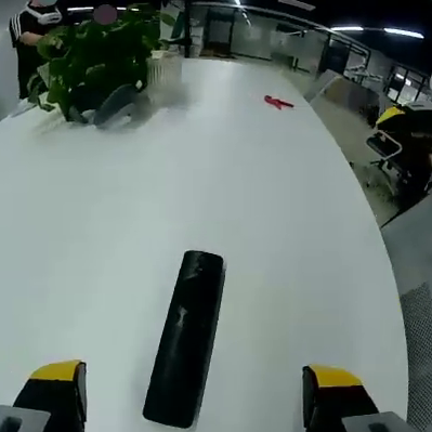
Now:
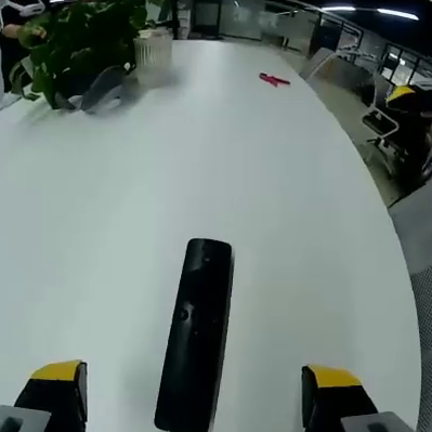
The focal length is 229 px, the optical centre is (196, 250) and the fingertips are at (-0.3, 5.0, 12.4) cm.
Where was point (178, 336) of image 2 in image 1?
[171, 336]
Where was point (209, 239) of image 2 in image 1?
[203, 252]
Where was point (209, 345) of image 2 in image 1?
[197, 347]
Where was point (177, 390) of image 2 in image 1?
[166, 385]
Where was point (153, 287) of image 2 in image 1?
[150, 292]
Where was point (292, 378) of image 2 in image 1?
[289, 378]
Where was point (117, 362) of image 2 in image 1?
[113, 357]
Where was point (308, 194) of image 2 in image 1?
[299, 212]
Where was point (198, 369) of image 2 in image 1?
[186, 367]
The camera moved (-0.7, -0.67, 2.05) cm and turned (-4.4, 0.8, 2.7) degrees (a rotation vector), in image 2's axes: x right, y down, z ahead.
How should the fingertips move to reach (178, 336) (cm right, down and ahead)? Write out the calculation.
Same point in image 1: (171, 336)
Lens distortion: small
With the camera's turn undone = (171, 336) rotated by (4.4, -0.8, -2.7) degrees = (172, 318)
Disparity in y = 318 - 336 = -18 px
Pixels from centre = 318 - 250 = 68 px
Depth = (focal length * move down - pixels from centre * move ahead) / disparity = (229 * (-0.67) - 68 * 2.05) / (-18) = (-153.43 - 139.4) / (-18) = -292.83 / (-18) = 16.3 cm
Right of the camera ~ -1.4 cm
Down from the camera ~ 6.4 cm
From the fingertips = (right, down, depth) - fingertips = (-1.4, 6.4, 16.3) - (-0.3, 5.0, 12.4) = (-1.1, 1.4, 3.9) cm
Between the fingers? no
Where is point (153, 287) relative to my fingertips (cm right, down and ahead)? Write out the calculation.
Same point in image 1: (150, 292)
Lens distortion: too large to triangulate
Depth ~ 18.8 cm
Right of the camera = (x - centre x) * depth / focal length = (153 - 196) * 18.8 / 229 = -3.5 cm
Down from the camera = (y - centre y) * depth / focal length = (287 - 250) * 18.8 / 229 = 3.0 cm
From the fingertips = (right, down, depth) - fingertips = (-3.5, 3.0, 18.8) - (-0.3, 5.0, 12.4) = (-3.2, -2.0, 6.4) cm
Between the fingers? no
